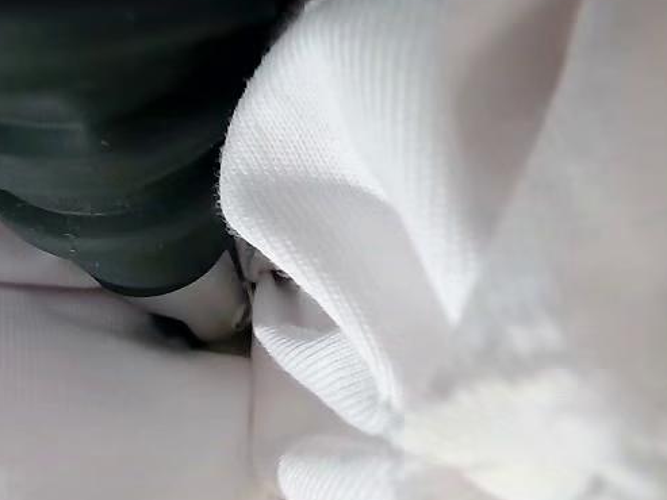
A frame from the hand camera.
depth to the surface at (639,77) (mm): 56
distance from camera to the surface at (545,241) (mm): 57
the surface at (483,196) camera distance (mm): 59
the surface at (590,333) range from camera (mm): 56
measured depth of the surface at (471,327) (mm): 61
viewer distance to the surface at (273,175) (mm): 62
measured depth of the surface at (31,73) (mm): 53
